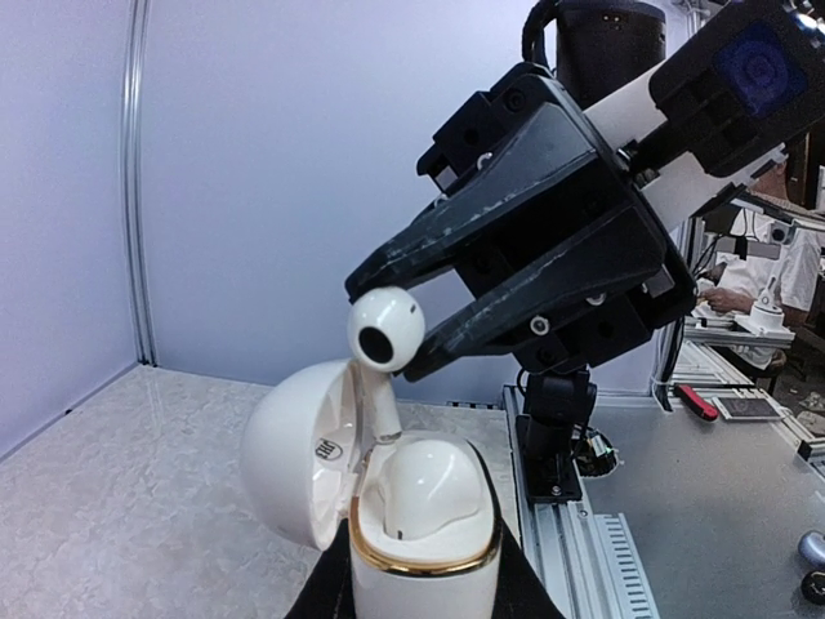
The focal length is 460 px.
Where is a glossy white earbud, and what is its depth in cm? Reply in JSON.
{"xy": [384, 325], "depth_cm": 8.2}
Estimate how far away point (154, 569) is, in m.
0.354
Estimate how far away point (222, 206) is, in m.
0.765
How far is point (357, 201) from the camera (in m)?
0.736
